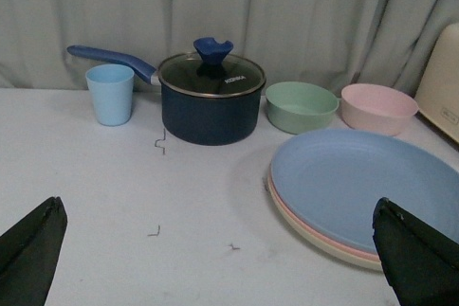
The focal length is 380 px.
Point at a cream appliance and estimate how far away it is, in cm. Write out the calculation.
Location: (448, 97)
Endpoints: (448, 26), (448, 135)
Size in pixels = 135 - 26 = 109 px
Actual size ≈ 18.2 cm
Depth = focal length × actual size / size in pixels = 380 × 18.2 / 109 = 63.4 cm
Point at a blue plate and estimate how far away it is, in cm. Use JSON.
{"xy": [332, 174], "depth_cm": 51.0}
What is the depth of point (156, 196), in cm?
48.6
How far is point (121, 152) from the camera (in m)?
0.570
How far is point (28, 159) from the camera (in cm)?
55.3
